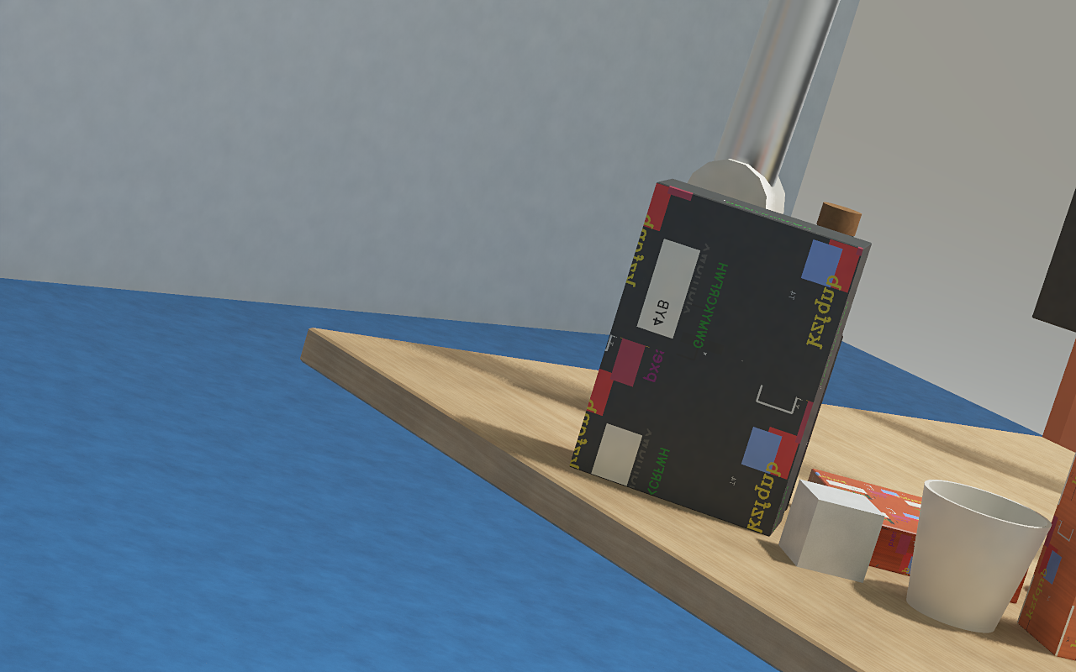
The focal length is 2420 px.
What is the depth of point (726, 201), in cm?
173.3
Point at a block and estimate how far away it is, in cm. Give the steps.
Location: (831, 531)
Edge pixels: (787, 517), (874, 545)
Size in the image = √((874 − 787)² + (545 − 517)²) = 91 px
True size ≈ 6.5 cm
Distance from the camera = focal length × true size ÷ size in the image = 2420 × 6.5 ÷ 91 = 172.9 cm
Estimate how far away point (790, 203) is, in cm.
720.5
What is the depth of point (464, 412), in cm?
183.6
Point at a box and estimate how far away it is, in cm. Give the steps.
Location: (719, 354)
Edge pixels: (670, 501), (765, 208)
Size in the image = √((765 − 670)² + (501 − 208)²) = 308 px
True size ≈ 22.2 cm
Distance from the camera = focal length × true size ÷ size in the image = 2420 × 22.2 ÷ 308 = 174.4 cm
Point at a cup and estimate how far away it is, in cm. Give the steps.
Location: (971, 554)
Edge pixels: (916, 539), (1022, 577)
Size in the image = √((1022 − 916)² + (577 − 539)²) = 113 px
True size ≈ 7.5 cm
Distance from the camera = focal length × true size ÷ size in the image = 2420 × 7.5 ÷ 113 = 160.6 cm
